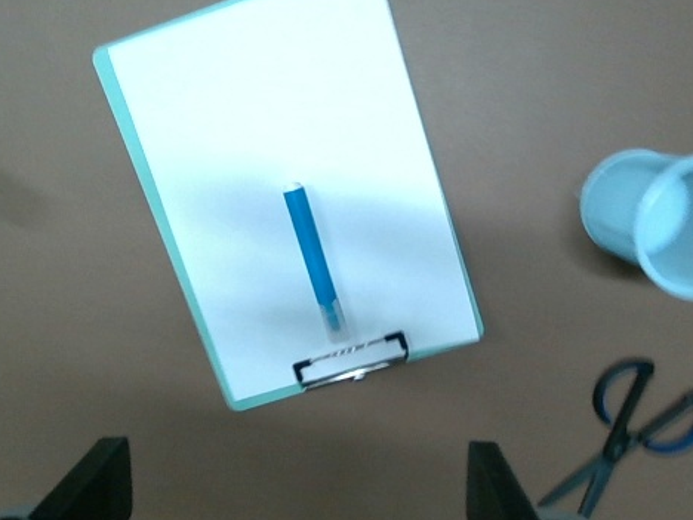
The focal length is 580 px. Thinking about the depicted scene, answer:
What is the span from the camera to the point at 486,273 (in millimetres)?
457

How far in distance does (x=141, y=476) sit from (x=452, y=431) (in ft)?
0.898

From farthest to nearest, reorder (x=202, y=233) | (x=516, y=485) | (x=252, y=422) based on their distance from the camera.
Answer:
1. (x=252, y=422)
2. (x=202, y=233)
3. (x=516, y=485)

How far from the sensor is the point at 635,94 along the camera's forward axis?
1.390 feet

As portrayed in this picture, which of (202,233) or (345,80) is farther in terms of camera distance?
(202,233)

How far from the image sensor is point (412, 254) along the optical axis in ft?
1.485

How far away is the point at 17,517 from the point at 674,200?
45.5 cm

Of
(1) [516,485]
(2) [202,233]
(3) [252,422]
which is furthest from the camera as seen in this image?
(3) [252,422]

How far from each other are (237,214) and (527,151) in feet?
0.751

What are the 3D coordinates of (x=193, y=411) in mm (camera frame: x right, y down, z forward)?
(-130, 128, 489)

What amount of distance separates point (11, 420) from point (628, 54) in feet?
1.915

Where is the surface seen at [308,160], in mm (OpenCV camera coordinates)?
(-29, -76, 440)

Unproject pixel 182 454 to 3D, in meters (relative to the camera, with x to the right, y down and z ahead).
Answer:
(-0.142, 0.168, 0.498)

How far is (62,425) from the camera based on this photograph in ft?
1.625

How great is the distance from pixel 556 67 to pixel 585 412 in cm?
27.9

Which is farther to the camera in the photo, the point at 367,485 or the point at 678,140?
the point at 367,485

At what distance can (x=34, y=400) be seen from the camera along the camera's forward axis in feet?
1.612

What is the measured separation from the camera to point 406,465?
0.494 metres

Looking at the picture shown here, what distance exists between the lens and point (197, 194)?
0.448 m

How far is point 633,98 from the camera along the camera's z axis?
42.5 centimetres

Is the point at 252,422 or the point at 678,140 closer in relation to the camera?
the point at 678,140

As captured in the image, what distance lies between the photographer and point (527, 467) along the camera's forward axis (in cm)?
49.1

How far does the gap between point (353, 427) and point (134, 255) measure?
231 millimetres
